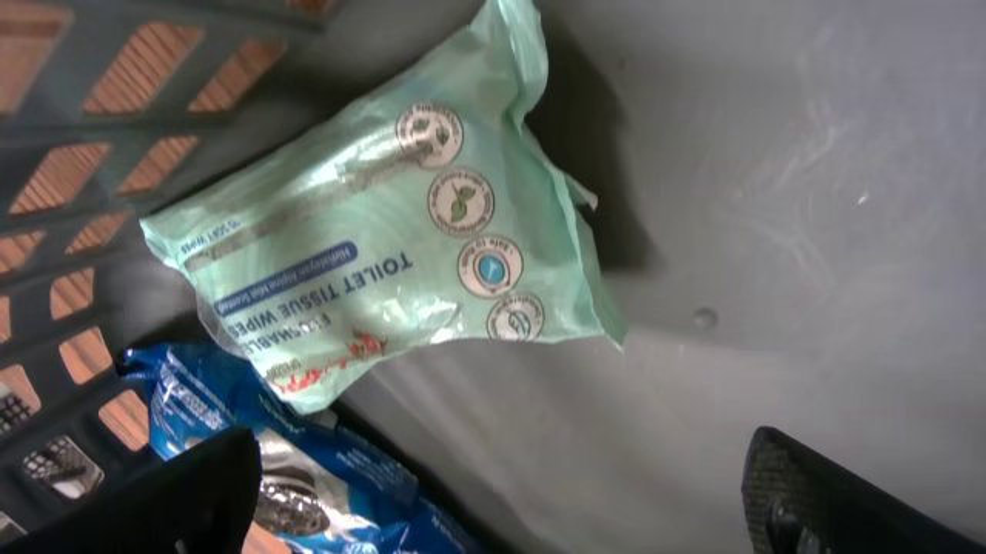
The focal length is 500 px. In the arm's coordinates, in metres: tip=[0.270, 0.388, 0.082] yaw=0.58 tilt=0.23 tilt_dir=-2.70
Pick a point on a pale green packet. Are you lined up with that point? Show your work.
Pale green packet: pixel (392, 240)
Where the gripper would land: (536, 314)
Error right in the picture ≈ -0.029 m
Error up in the picture ≈ 0.032 m
Picture right, in the arm's axes = (cos(yaw), sin(yaw)) = (cos(0.58), sin(0.58)) = (0.836, 0.548)
Picture up, in the arm's axes = (-sin(yaw), cos(yaw)) = (-0.548, 0.836)
Move = error right × picture right + error up × picture up = -0.029 × (0.836, 0.548) + 0.032 × (-0.548, 0.836) = (-0.042, 0.011) m
Target = tip + move = (0.270, 0.388) + (-0.042, 0.011) = (0.228, 0.399) m
Length of the move = √((-0.042)² + 0.011²) = 0.043 m
Lined up (within 0.02 m)? 0.043 ≥ 0.02, so no
